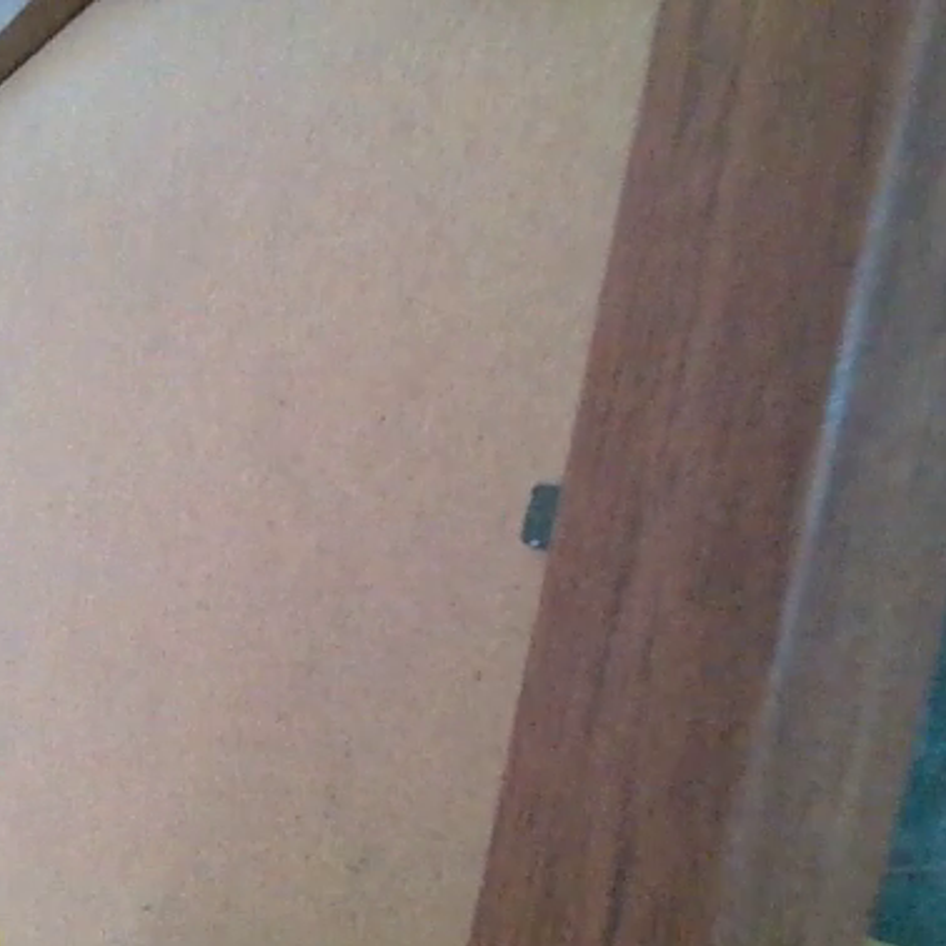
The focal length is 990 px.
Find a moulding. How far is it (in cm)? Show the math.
Location: (722, 626)
Opposite edges: (549, 558), (933, 640)
Size in pixels = sqrt((933 - 549)**2 + (640 - 558)**2) = 393 px
True size ~ 2.5 cm
Depth = focal length * true size / size in pixels = 990 * 2.5 / 393 = 6.3 cm
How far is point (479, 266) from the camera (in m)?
0.103
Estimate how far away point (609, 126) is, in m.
0.092
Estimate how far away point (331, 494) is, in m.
0.119
